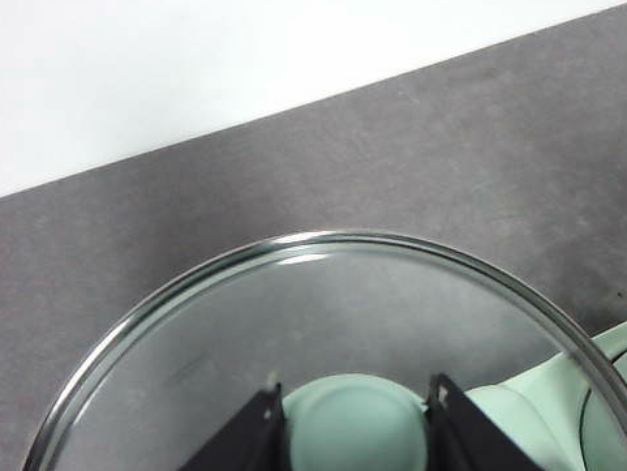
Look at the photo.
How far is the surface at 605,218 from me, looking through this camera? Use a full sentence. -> In camera coordinates, the surface at 605,218 has a depth of 0.492 metres.
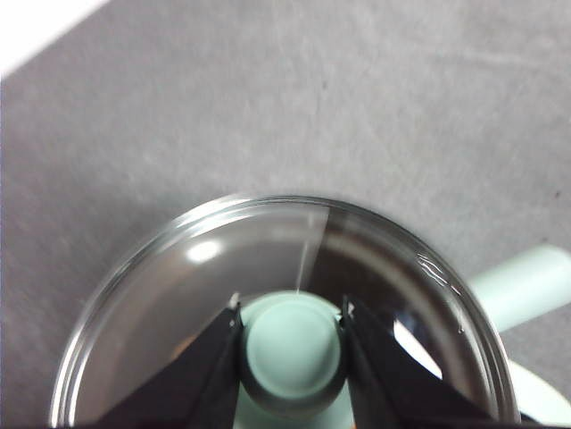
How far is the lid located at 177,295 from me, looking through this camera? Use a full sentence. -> In camera coordinates, the lid located at 177,295 has a depth of 0.166 metres.
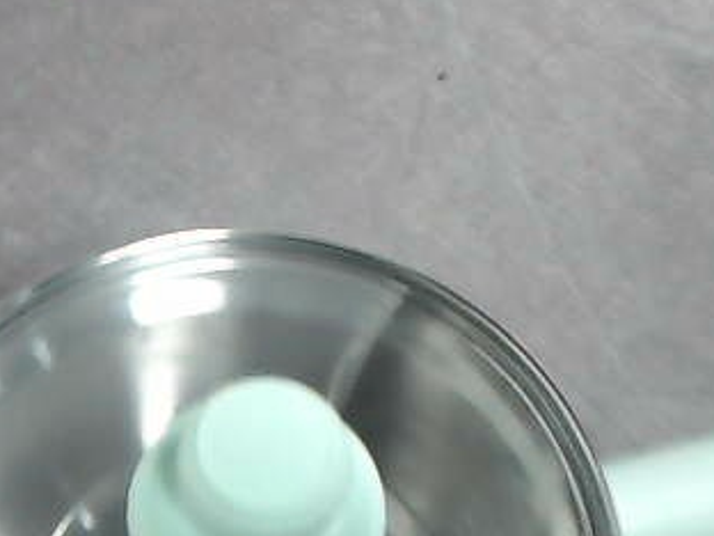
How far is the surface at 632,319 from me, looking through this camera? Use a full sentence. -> In camera coordinates, the surface at 632,319 has a depth of 0.440 metres.
